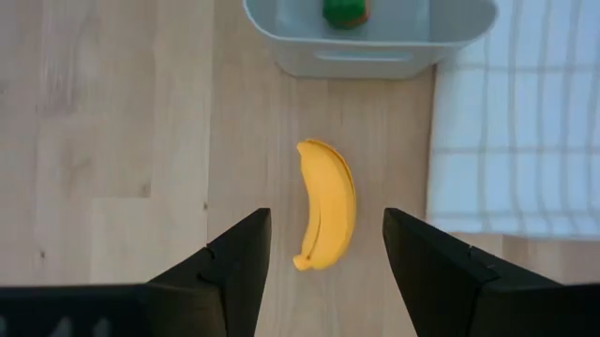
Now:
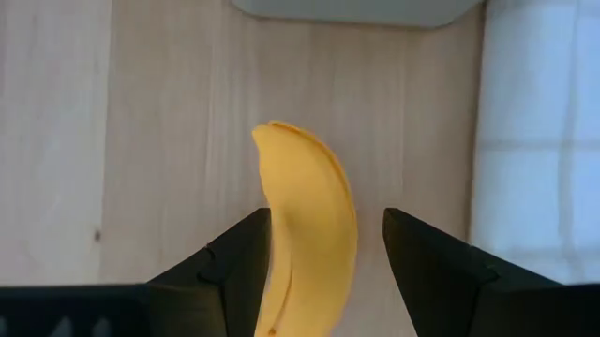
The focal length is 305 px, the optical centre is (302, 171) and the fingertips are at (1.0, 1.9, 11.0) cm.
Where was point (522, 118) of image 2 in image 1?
[456, 135]
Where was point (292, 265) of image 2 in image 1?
[320, 219]
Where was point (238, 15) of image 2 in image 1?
[285, 75]
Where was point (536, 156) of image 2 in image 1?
[465, 158]
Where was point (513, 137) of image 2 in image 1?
[451, 146]
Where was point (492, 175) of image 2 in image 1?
[440, 169]
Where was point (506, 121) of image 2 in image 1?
[448, 137]
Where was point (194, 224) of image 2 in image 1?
[261, 200]
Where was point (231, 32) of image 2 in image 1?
[281, 85]
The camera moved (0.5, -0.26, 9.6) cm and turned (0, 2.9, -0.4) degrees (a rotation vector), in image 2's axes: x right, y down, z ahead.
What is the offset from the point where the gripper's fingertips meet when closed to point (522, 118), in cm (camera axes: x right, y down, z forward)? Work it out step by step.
Match in image 1: (456, 135)
Lens distortion: small
Without the rotation = (456, 135) rotated by (0, -2.9, 0.4) degrees = (437, 137)
Parallax in x = 437 - 522 = -85 px
Pixels from centre = 437 - 302 = 135 px
Depth = (focal length * move right - pixels from centre * move ahead) / parallax = (305 * 0.5 - 135 * 9.6) / (-85) = (152.5 - 1296) / (-85) = -1143.5 / (-85) = 13.5 cm
Right of the camera: about 9.9 cm
Down from the camera: about -2.4 cm
From the fingertips = (right, down, depth) - fingertips = (9.9, -2.4, 13.5) - (1.0, 1.9, 11.0) = (8.9, -4.3, 2.5) cm
Between the fingers? no
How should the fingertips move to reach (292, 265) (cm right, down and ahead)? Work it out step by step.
Match in image 1: (320, 219)
Lens distortion: small
Without the rotation = (320, 219) rotated by (0, -2.9, 0.4) degrees = (304, 219)
Parallax in y = 219 - 265 = -46 px
Pixels from centre = 219 - 171 = 48 px
Depth = (focal length * move down - pixels from centre * move ahead) / parallax = (305 * (-0.26) - 48 * 9.6) / (-46) = (-79.3 - 460.8) / (-46) = -540.1 / (-46) = 11.7 cm
Right of the camera = (x - centre x) * depth / focal length = (292 - 302) * 11.7 / 305 = -0.4 cm
Down from the camera = (y - centre y) * depth / focal length = (265 - 171) * 11.7 / 305 = 3.6 cm
From the fingertips = (right, down, depth) - fingertips = (-0.4, 3.6, 11.7) - (1.0, 1.9, 11.0) = (-1.4, 1.7, 0.7) cm
Between the fingers? no
